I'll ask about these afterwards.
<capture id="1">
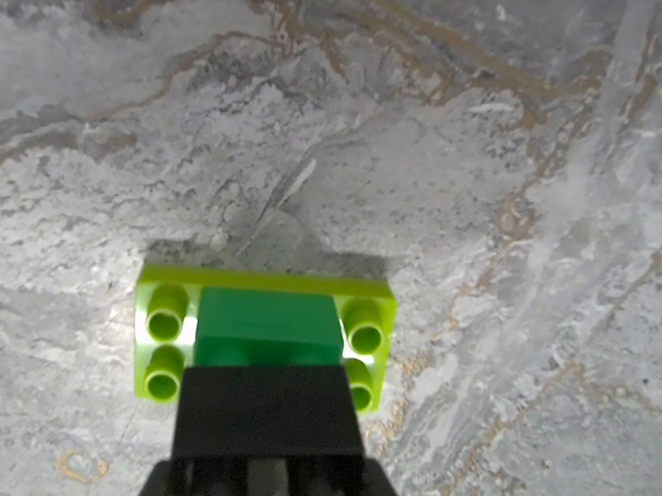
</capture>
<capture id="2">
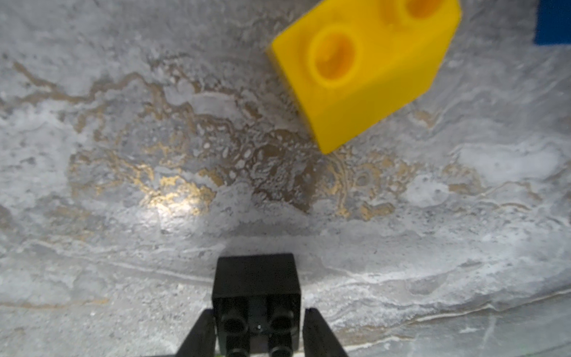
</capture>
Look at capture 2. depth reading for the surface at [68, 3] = 61 millimeters.
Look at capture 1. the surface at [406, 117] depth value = 122 millimeters.
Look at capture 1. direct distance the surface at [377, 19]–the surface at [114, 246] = 81 millimeters.
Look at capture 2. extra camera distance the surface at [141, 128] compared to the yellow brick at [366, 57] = 25 millimeters.
